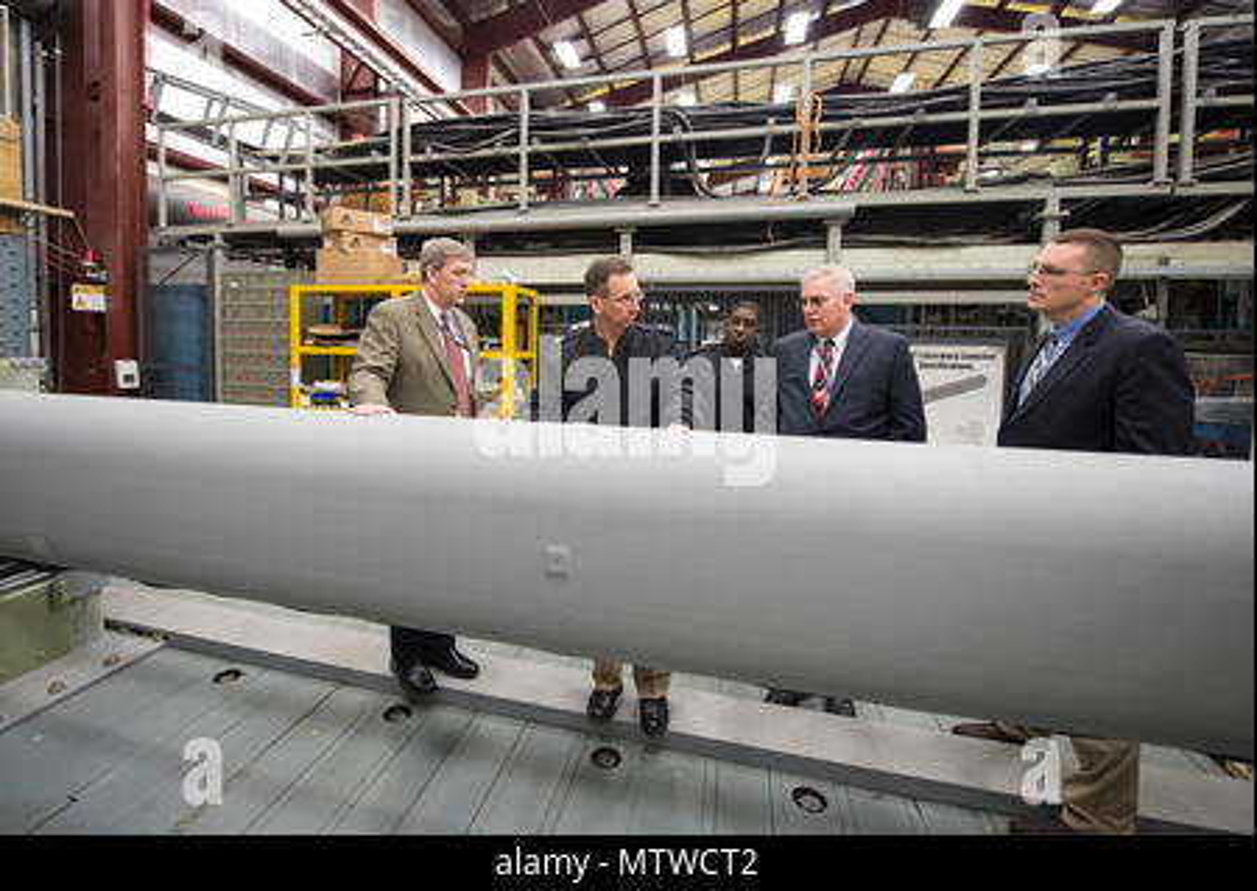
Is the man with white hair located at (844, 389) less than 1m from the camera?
no
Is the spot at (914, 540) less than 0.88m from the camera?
no
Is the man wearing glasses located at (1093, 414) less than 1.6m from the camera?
no
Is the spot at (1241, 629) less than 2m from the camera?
yes
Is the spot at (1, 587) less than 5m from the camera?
yes
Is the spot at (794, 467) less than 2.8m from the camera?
yes
